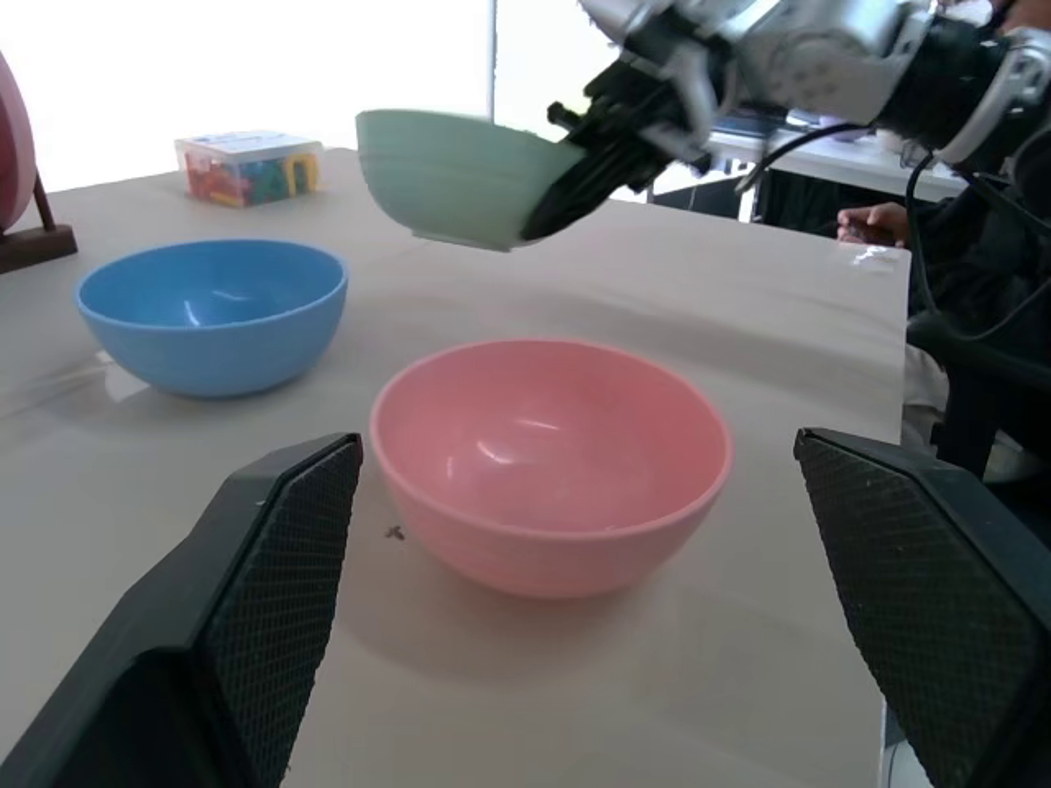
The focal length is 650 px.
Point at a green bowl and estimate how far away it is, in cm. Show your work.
Position in the image: (498, 173)
Edges: (361, 162), (542, 194)
Span in the image = sqrt((542 - 361)^2 + (194 - 162)^2) = 184 px
Physical span: about 10.3 cm
Distance from the camera = focal length * physical span / span in the image = 650 * 10.3 / 184 = 36.4 cm
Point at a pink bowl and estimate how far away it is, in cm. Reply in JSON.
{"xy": [552, 467], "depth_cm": 30.0}
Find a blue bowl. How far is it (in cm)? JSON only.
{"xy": [257, 288], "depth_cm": 41.5}
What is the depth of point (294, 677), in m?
0.074
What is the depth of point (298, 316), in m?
0.337
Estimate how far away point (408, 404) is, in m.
0.271
